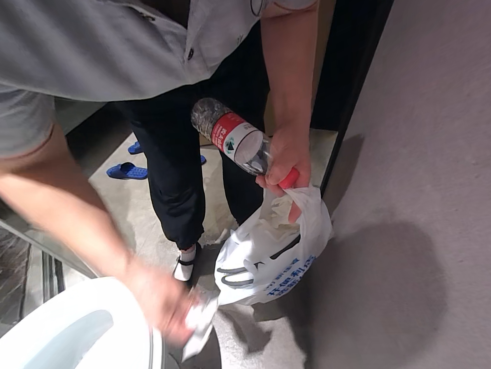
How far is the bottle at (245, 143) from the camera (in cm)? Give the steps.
Endpoints: (195, 103), (294, 185)
Physical span ≈ 21.0 cm
Apparent span = √((294 - 195)² + (185 - 103)²) = 129 px
Focal length ≈ 210 px
Depth = focal length × physical span / apparent span = 210 × 21.0 / 129 = 34.2 cm
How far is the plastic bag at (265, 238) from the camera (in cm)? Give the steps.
Endpoints: (316, 187), (222, 305)
Physical span ≈ 28.9 cm
Apparent span = √((316 - 222)² + (305 - 187)²) = 151 px
Depth = focal length × physical span / apparent span = 210 × 28.9 / 151 = 40.2 cm
